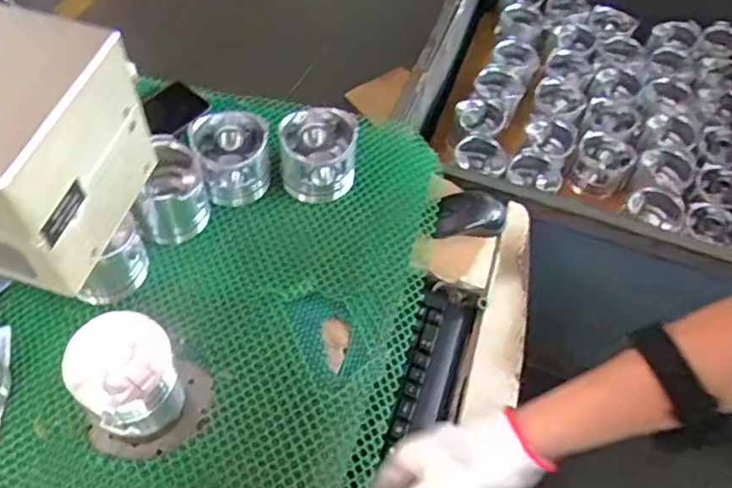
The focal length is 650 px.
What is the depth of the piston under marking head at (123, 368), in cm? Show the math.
Endpoints: (122, 310), (123, 440)
Physical size ~ 11.9 cm
Size in the image = sqrt((123 - 122)**2 + (440 - 310)**2) = 130 px
Distance from the camera = focal length * physical size / size in the image = 650 * 11.9 / 130 = 59.5 cm
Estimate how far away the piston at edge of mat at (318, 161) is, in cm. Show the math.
Endpoints: (318, 106), (318, 203)
Physical size ~ 11.7 cm
Size in the image = 203 - 106 = 97 px
Distance from the camera = focal length * physical size / size in the image = 650 * 11.7 / 97 = 78.4 cm
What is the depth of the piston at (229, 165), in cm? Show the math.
Endpoints: (229, 110), (229, 207)
Physical size ~ 11.7 cm
Size in the image = 207 - 110 = 97 px
Distance from the camera = focal length * physical size / size in the image = 650 * 11.7 / 97 = 78.4 cm
